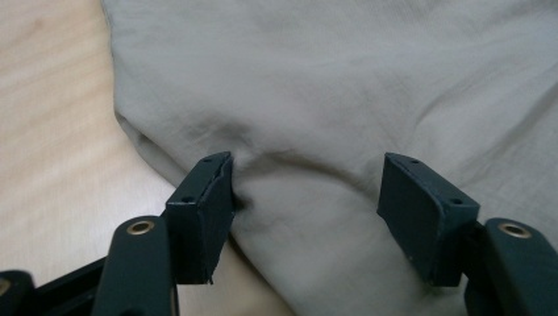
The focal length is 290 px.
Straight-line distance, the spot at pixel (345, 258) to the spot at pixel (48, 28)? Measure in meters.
0.192
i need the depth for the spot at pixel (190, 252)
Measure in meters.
0.069
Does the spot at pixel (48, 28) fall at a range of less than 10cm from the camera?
no
